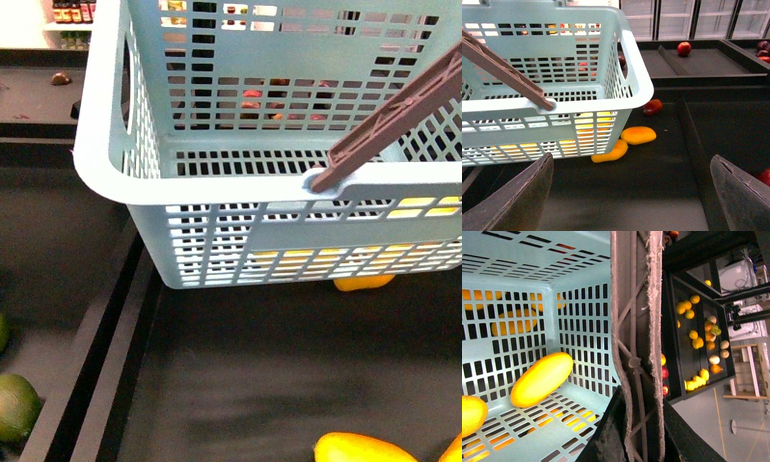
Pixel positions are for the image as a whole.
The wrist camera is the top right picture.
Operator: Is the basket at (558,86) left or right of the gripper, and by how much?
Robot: 15.5 centimeters to the left to line up with the basket at (558,86).
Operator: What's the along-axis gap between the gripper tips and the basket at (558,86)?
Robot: Around 38.6 centimeters forward.
